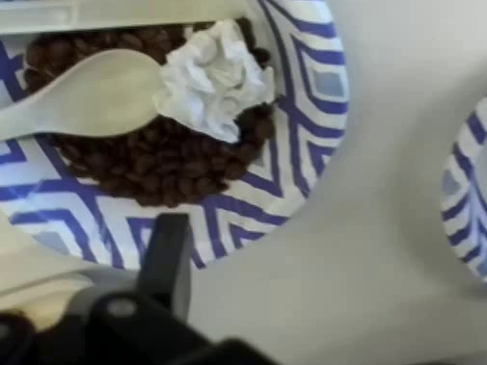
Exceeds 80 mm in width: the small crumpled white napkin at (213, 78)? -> No.
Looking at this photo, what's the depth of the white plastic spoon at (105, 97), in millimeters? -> That's 279 mm.
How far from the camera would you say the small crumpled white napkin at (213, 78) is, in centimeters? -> The depth is 26.7 cm.
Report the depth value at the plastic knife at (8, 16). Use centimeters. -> The depth is 24.3 cm.
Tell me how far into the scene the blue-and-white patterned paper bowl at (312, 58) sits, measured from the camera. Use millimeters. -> That's 256 mm.
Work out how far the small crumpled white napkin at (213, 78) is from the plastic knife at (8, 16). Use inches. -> 3.0 in or so.
